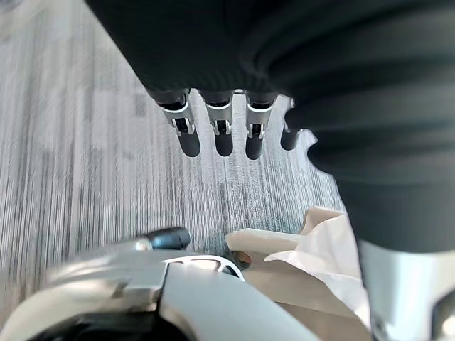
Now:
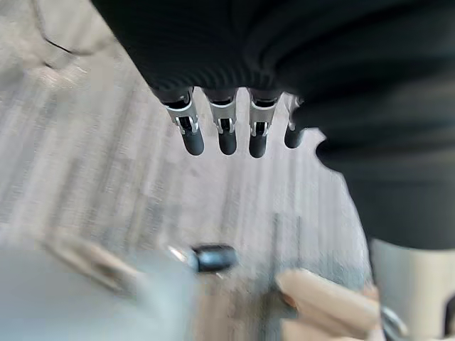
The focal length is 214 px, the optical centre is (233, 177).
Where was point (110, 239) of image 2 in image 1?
[47, 236]
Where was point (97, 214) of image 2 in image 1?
[22, 213]
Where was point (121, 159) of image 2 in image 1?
[39, 151]
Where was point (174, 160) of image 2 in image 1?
[104, 145]
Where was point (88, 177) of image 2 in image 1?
[4, 176]
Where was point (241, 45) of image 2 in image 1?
on the gripper
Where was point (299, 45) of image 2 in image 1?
on the gripper
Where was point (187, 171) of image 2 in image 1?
[121, 155]
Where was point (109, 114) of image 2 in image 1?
[15, 101]
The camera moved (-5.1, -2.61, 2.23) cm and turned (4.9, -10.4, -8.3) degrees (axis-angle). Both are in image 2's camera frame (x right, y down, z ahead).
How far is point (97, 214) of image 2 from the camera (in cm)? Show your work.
In image 1: (22, 213)
Lens distortion: small
Without the rotation = (22, 213) rotated by (-4.9, 10.4, 8.3) degrees = (82, 201)
Disparity in x = 82 - 97 = -15 px
Pixels from centre = 82 - 233 = -151 px
Depth = (focal length * move right - pixels from centre * move ahead) / disparity = (214 * (-5.1) - (-151) * 2.23) / (-15) = (-1091.4 - (-336.73)) / (-15) = -754.67 / (-15) = 50.3 cm
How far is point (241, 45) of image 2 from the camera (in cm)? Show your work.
In image 1: it moves with the camera, so can't triangulate
Depth ≈ 6.4 cm
